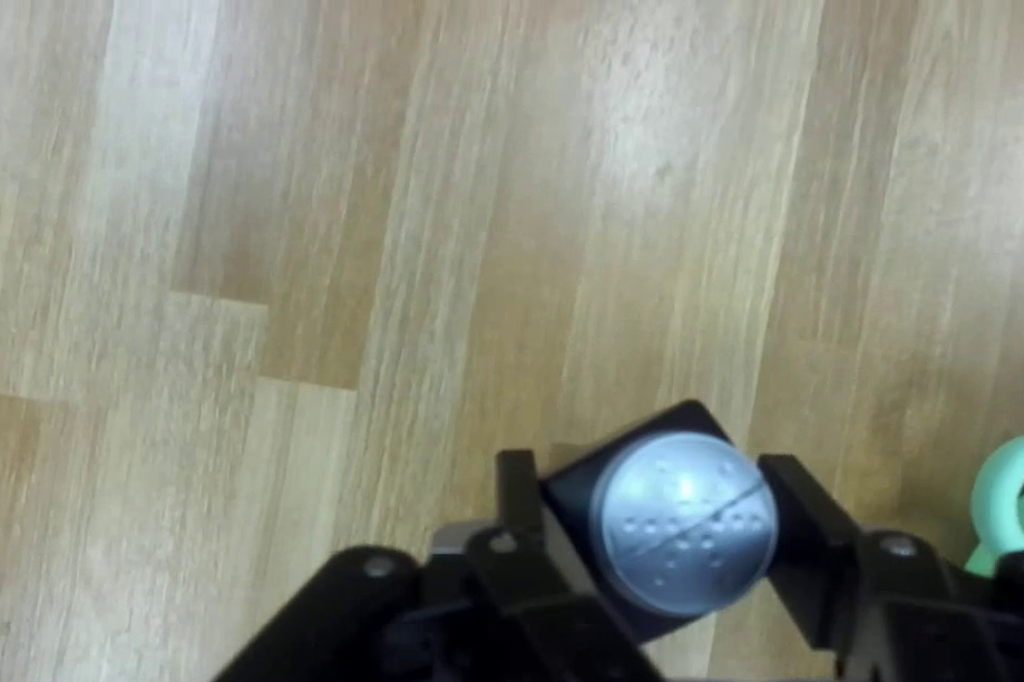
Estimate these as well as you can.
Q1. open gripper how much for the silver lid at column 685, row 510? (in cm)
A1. 3.3 centimeters

